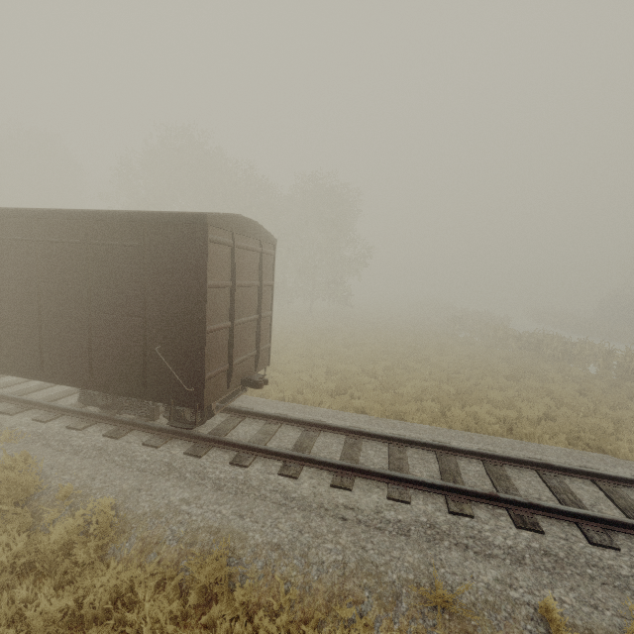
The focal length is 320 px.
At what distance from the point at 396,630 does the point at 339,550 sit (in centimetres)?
111

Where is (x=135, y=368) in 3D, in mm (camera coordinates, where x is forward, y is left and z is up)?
(6367, 3651, -1025)

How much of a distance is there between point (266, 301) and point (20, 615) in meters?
6.77

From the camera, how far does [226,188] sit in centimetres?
2634

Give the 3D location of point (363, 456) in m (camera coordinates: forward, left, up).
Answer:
(6.99, -1.02, -3.07)

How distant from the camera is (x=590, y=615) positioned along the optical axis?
158 inches

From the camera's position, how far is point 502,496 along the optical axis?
560 cm

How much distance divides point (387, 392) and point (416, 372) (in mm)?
2265

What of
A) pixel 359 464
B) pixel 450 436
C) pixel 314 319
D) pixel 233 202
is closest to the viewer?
pixel 359 464

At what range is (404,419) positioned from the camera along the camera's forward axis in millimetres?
10391

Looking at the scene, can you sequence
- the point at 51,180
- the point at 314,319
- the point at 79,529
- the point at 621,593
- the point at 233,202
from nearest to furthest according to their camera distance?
the point at 621,593 → the point at 79,529 → the point at 233,202 → the point at 314,319 → the point at 51,180

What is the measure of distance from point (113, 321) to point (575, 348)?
74.2 feet

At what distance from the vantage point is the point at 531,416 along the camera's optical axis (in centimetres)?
1032

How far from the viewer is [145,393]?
6379 mm

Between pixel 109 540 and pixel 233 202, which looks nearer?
pixel 109 540

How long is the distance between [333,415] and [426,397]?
426cm

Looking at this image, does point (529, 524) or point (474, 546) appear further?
point (529, 524)

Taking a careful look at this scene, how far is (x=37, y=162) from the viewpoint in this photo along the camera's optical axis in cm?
3384

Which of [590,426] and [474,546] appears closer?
[474,546]

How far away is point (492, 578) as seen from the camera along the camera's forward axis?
14.5 feet

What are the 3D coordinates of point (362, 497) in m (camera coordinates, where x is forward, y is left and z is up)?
(5.66, -0.80, -3.23)
